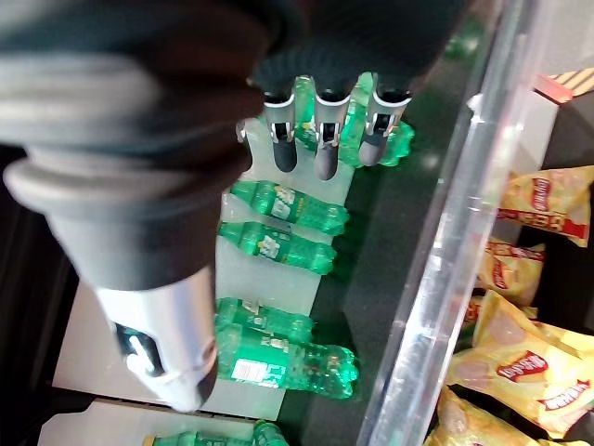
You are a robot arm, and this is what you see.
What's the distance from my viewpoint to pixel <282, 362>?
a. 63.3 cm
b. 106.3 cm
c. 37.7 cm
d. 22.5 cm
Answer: c.
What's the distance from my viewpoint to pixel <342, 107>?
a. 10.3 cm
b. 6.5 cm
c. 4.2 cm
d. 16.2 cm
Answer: d.
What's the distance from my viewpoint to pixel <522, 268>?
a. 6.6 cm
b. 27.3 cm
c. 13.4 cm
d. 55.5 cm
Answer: d.
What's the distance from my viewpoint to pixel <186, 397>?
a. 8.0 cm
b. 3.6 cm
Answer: a.
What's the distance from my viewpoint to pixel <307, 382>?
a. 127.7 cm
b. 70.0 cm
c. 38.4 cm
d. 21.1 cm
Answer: c.
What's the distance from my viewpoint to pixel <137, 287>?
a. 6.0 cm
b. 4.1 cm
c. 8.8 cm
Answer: a.
